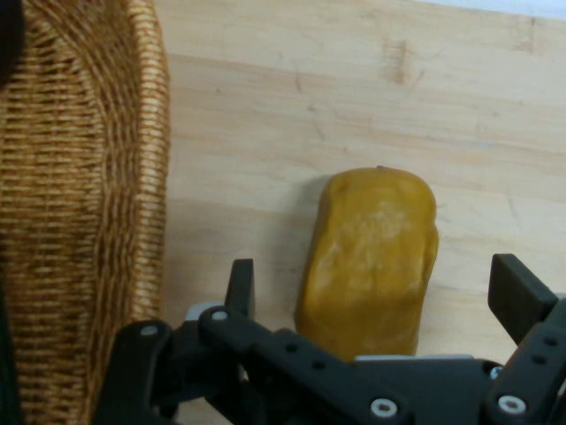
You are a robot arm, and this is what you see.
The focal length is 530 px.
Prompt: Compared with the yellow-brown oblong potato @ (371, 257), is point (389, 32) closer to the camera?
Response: Nope.

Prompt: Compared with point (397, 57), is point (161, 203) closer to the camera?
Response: Yep.

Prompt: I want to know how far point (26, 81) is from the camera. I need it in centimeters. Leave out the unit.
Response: 26.6

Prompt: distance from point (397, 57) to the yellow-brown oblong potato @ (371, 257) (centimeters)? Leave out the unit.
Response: 11.8

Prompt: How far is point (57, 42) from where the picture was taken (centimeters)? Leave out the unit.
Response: 26.7

